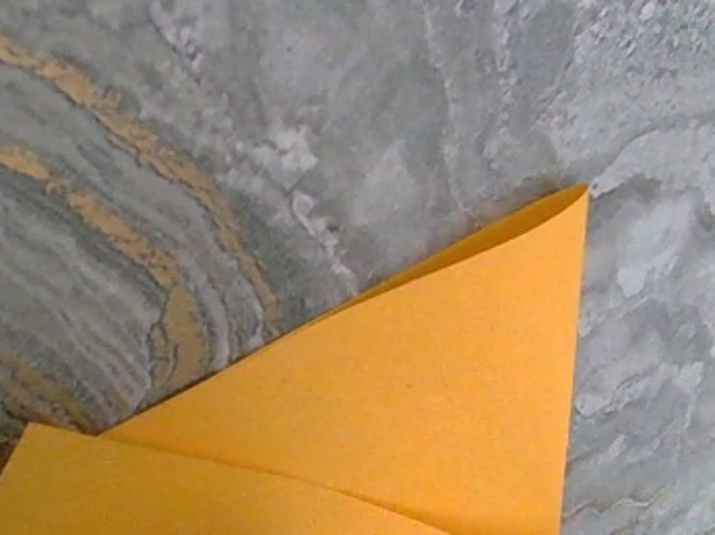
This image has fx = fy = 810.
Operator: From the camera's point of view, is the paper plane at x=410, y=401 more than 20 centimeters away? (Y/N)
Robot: N
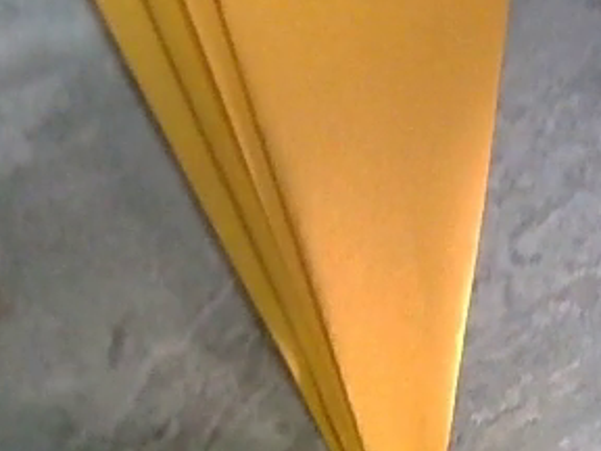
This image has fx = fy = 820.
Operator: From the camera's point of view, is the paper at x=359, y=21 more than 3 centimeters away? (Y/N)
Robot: Y
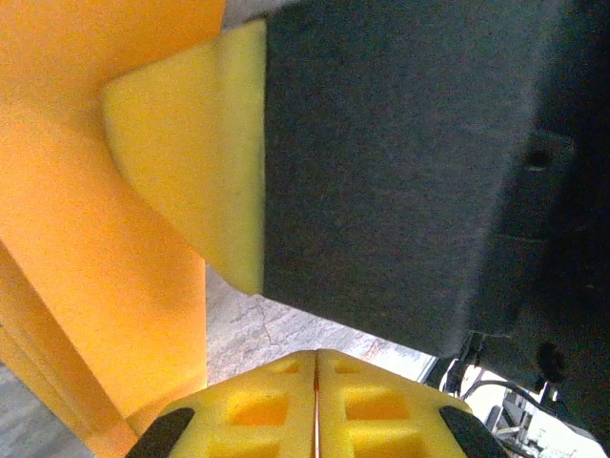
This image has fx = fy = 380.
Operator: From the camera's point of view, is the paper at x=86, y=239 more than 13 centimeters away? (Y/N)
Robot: N
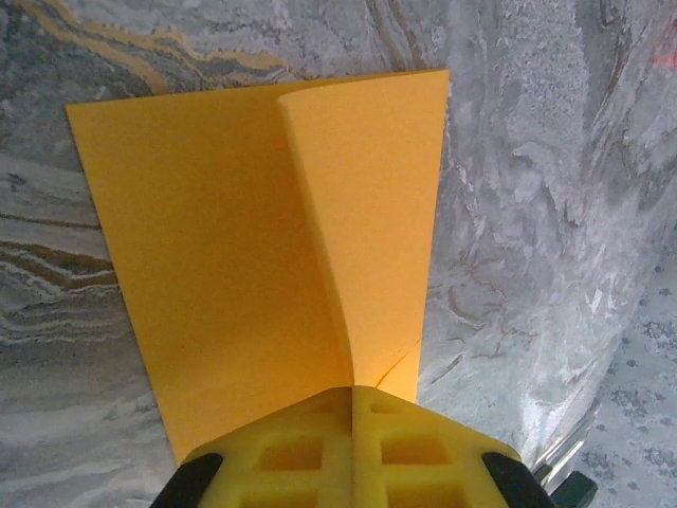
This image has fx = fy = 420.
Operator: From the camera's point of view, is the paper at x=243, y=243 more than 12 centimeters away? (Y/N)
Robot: N
